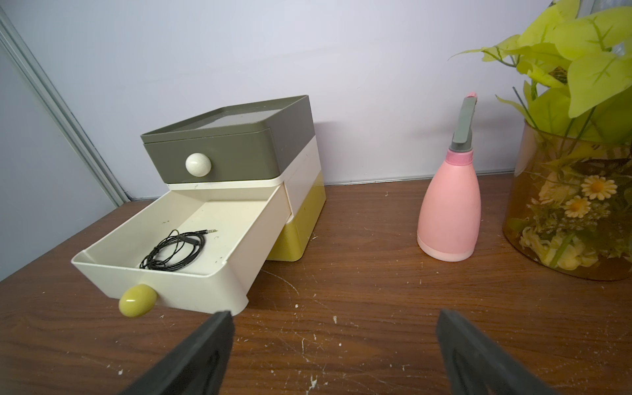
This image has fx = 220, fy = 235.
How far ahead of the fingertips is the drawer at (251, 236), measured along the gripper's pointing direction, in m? roughly 0.144 m
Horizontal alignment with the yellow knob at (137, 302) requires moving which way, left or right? left
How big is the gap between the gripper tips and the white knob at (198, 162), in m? roughly 0.278 m
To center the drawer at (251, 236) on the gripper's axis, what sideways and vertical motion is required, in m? left: 0.088 m; down: 0.060 m
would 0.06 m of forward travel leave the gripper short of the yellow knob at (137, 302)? yes
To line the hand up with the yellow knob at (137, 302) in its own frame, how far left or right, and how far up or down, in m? left: 0.192 m; down: 0.098 m
